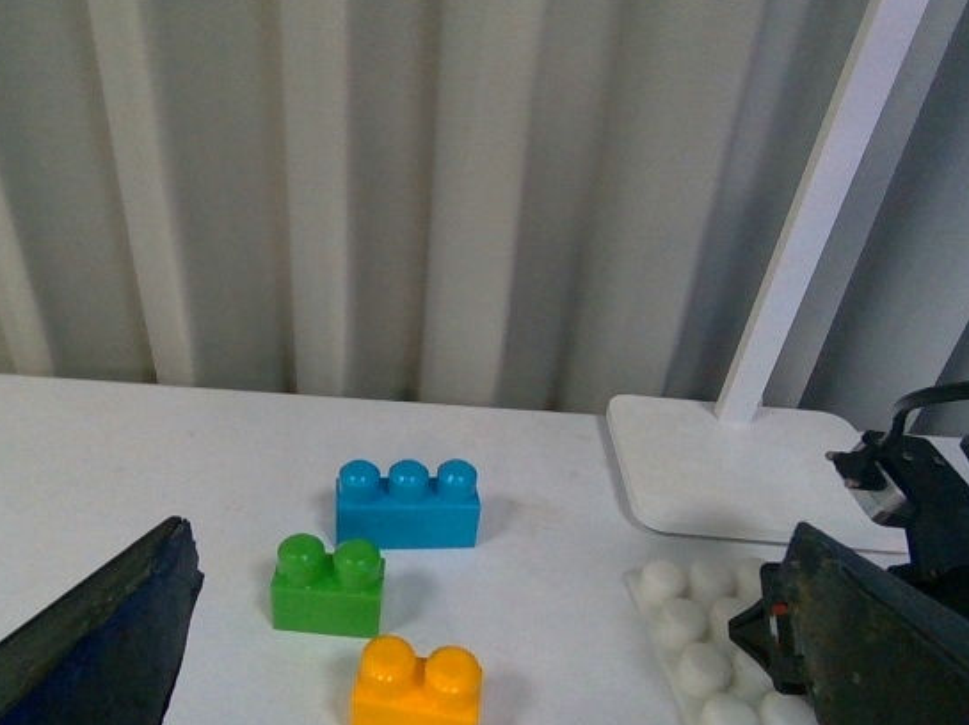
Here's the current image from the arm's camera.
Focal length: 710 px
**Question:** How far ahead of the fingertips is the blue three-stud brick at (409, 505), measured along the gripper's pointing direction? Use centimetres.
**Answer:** 29.8 cm forward.

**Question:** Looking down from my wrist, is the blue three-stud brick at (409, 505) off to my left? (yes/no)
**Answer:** yes

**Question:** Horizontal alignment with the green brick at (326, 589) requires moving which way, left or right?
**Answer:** For the green brick at (326, 589), it's left.

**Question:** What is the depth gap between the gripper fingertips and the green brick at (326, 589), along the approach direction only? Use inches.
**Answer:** Looks like 8.7 in.

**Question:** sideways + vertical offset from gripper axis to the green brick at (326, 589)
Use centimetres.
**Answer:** The sideways and vertical offset from the gripper's axis to the green brick at (326, 589) is 6.1 cm left and 22.4 cm down.

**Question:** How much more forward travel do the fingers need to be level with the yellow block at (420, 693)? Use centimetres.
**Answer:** Around 15.6 cm forward.

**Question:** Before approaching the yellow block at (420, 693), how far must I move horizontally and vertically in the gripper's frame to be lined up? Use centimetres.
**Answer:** To line the gripper up with the yellow block at (420, 693) in its own frame, it should move 0.8 cm left and 23.1 cm down.

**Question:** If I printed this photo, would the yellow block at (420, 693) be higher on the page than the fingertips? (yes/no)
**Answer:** No.

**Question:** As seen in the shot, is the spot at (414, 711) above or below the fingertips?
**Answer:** In the shot, the spot at (414, 711) is below the fingertips.

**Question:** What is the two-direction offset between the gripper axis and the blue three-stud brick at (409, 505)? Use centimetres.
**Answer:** Move the gripper 1.4 cm left and 22.2 cm down.

